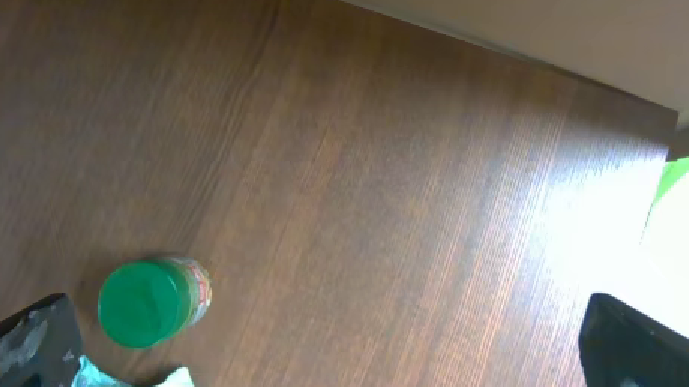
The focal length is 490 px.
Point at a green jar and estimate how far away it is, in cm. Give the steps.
Location: (155, 291)
Edges: (101, 324), (205, 272)
Size in pixels = sqrt((205 - 101)**2 + (324 - 272)**2) = 116 px
Actual size ~ 9.3 cm
Depth = focal length * actual size / size in pixels = 490 * 9.3 / 116 = 39.3 cm
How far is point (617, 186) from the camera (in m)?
0.444
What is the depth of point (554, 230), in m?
0.441
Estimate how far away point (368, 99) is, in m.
0.471
